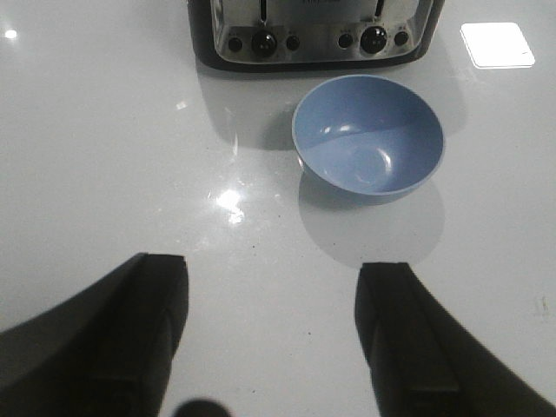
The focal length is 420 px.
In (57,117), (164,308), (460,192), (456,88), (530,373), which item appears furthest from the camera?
(456,88)

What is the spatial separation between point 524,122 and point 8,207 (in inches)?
20.61

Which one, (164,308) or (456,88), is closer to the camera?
(164,308)

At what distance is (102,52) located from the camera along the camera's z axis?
0.508 metres

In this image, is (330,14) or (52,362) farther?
(330,14)

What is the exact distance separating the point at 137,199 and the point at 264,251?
0.131 meters

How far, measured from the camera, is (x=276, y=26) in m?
0.437

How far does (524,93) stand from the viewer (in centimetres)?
48.3

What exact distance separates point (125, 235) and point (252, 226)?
113 mm

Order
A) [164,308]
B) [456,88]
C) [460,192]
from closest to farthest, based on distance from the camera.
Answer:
[164,308] < [460,192] < [456,88]

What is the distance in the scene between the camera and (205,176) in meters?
0.416

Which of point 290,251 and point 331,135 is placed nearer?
point 290,251

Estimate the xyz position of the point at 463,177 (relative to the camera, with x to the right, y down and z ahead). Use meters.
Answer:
(0.182, -0.011, 0.422)

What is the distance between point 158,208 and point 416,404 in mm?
350

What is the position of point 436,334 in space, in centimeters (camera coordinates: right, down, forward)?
(3.1, 2.9, 8.6)

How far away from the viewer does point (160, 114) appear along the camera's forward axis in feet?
1.502

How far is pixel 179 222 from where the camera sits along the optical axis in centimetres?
38.9

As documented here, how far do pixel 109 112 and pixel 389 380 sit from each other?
0.441 meters

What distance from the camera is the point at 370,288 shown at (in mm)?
101

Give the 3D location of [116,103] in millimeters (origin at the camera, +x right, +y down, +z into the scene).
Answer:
(-176, -93, 465)

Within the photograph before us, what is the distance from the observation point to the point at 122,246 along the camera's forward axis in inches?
14.80

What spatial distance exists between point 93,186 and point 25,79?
17.8 centimetres

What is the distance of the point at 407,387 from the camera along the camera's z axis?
7.5cm
